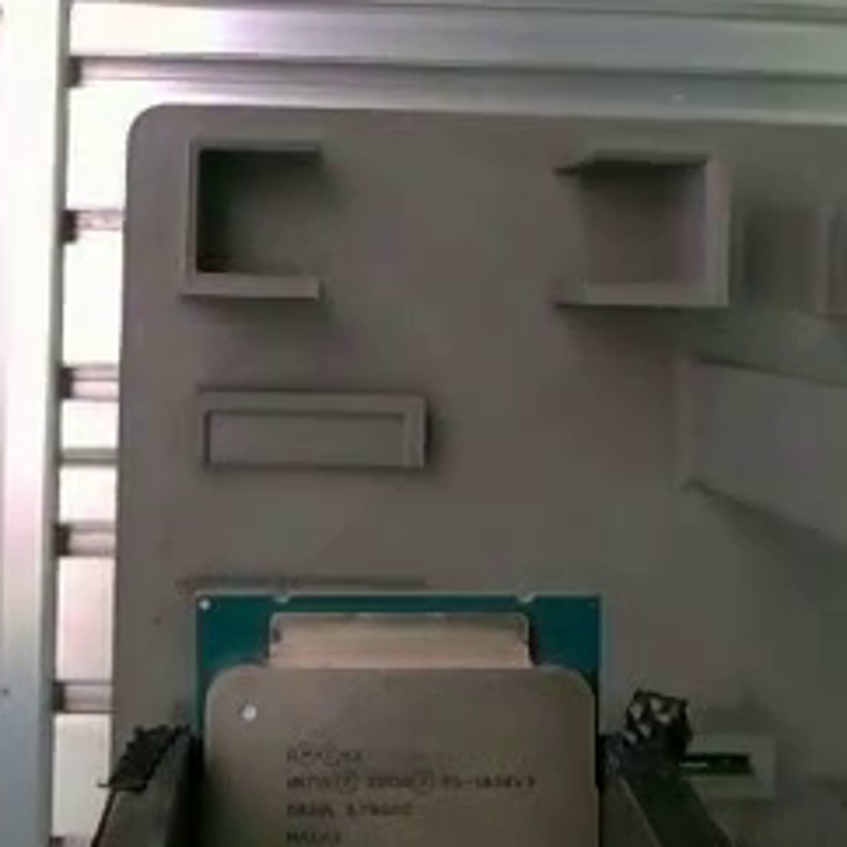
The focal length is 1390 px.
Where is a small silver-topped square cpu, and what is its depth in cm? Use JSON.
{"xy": [397, 806], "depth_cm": 15.0}
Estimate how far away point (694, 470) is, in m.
0.348
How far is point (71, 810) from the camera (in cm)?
35.2
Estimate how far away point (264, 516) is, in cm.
34.8
